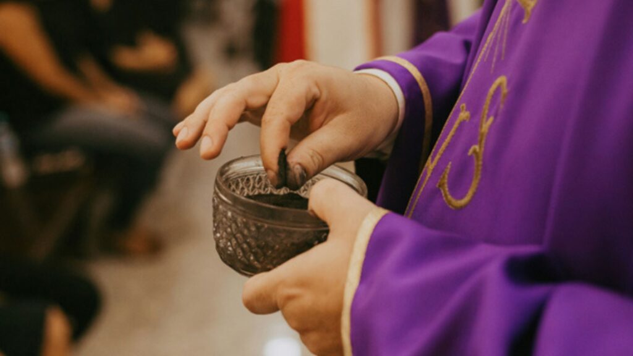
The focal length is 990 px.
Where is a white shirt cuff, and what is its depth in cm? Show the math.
Pixel: (400, 114)
Endpoints: (387, 72), (388, 157)
Size in pixels = √((388 − 387)² + (157 − 72)²) = 85 px
True size ≈ 7.6 cm
Distance from the camera = focal length × true size / size in pixels = 990 × 7.6 / 85 = 88.5 cm
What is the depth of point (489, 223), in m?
0.716
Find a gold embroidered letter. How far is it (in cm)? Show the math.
Pixel: (475, 150)
Endpoints: (451, 207), (504, 76)
Size in pixels = √((504 − 451)² + (207 − 76)²) = 141 px
True size ≈ 10.5 cm
Distance from the camera = focal length × true size / size in pixels = 990 × 10.5 / 141 = 73.7 cm
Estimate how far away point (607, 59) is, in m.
0.657
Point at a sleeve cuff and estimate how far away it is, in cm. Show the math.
Pixel: (357, 273)
Endpoints: (343, 353), (376, 207)
Size in pixels = √((376 − 343)² + (353 − 207)²) = 150 px
True size ≈ 10.3 cm
Distance from the camera = focal length × true size / size in pixels = 990 × 10.3 / 150 = 68.0 cm
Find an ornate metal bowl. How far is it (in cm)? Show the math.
Pixel: (263, 222)
Endpoints: (214, 228), (366, 195)
Size in pixels = √((366 − 214)² + (228 − 195)²) = 156 px
True size ≈ 11.5 cm
Distance from the camera = focal length × true size / size in pixels = 990 × 11.5 / 156 = 73.0 cm
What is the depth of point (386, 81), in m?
0.872
